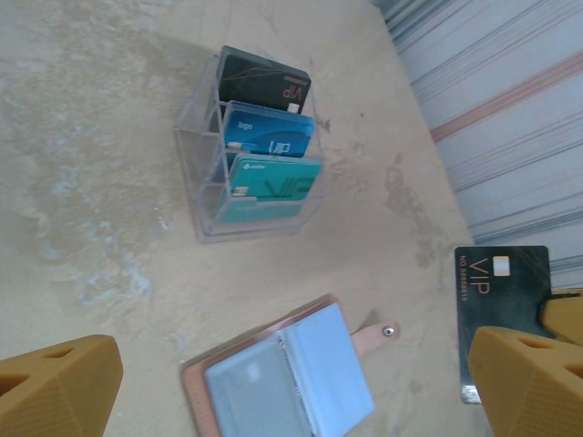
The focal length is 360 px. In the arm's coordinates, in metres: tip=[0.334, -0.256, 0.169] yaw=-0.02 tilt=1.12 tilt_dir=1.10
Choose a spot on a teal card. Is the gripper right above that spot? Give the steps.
Teal card: pixel (273, 177)
Where the gripper would land: (109, 374)
Gap right in the picture ≈ 0.075 m
Gap up in the picture ≈ 0.142 m
Picture right, in the arm's axes = (cos(yaw), sin(yaw)) = (cos(-0.02), sin(-0.02)) = (1.000, -0.020)
Picture up, in the arm's axes = (-sin(yaw), cos(yaw)) = (0.020, 1.000)
Move = gap right × picture right + gap up × picture up = 0.075 × (1.000, -0.020) + 0.142 × (0.020, 1.000) = (0.078, 0.140) m
Target = tip + move = (0.334, -0.256) + (0.078, 0.140) = (0.412, -0.116) m
Length of the move = √(0.078² + 0.140²) = 0.160 m
Lined up (within 0.02 m)? 0.160 ≥ 0.02, so no
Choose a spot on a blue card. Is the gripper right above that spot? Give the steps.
Blue card: pixel (269, 131)
Where the gripper would land: (109, 374)
Gap right in the picture ≈ 0.060 m
Gap up in the picture ≈ 0.169 m
Picture right, in the arm's axes = (cos(yaw), sin(yaw)) = (cos(-0.02), sin(-0.02)) = (1.000, -0.020)
Picture up, in the arm's axes = (-sin(yaw), cos(yaw)) = (0.020, 1.000)
Move = gap right × picture right + gap up × picture up = 0.060 × (1.000, -0.020) + 0.169 × (0.020, 1.000) = (0.063, 0.168) m
Target = tip + move = (0.334, -0.256) + (0.063, 0.168) = (0.397, -0.088) m
Length of the move = √(0.063² + 0.168²) = 0.179 m
Lined up (within 0.02 m)? 0.179 ≥ 0.02, so no
